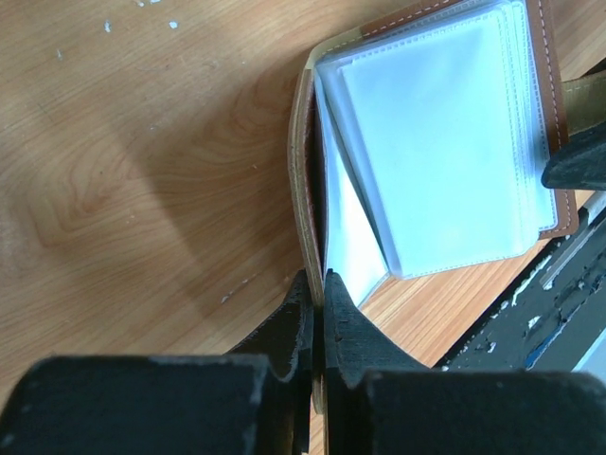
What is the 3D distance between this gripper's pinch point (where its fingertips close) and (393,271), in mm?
31

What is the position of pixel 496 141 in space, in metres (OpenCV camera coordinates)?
(0.067, -0.030, 0.138)

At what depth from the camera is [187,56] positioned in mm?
127

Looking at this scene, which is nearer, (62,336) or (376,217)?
(62,336)

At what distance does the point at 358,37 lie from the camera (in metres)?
0.148

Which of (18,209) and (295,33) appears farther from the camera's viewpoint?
(295,33)

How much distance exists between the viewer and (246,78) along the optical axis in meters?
0.138

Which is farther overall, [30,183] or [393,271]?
[393,271]

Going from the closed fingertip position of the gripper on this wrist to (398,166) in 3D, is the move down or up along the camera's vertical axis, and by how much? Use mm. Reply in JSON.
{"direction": "up", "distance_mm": 41}

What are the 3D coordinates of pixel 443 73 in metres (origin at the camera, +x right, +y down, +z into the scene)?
(0.046, -0.051, 0.132)

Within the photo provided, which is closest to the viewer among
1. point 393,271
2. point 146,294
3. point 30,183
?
point 30,183

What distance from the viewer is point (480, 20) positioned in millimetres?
125

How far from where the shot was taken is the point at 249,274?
15.5cm

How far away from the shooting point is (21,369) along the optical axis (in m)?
0.125

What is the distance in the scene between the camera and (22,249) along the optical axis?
119 millimetres

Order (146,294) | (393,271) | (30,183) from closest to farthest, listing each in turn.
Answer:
(30,183), (146,294), (393,271)

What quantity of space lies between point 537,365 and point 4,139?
0.319m

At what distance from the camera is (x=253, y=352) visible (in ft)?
0.259

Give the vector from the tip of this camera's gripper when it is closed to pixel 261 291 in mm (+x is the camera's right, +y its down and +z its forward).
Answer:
(-22, 6, 11)

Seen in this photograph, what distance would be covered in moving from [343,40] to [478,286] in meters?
0.155

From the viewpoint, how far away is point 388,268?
163mm

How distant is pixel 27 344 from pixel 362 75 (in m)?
0.133

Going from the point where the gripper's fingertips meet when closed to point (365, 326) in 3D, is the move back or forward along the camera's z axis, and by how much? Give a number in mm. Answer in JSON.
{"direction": "back", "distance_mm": 56}

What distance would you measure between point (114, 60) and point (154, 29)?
15 millimetres

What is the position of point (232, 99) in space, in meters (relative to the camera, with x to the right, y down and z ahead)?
(-0.023, -0.042, 0.137)

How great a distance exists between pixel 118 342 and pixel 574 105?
0.581 feet

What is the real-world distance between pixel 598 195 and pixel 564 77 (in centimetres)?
10.2
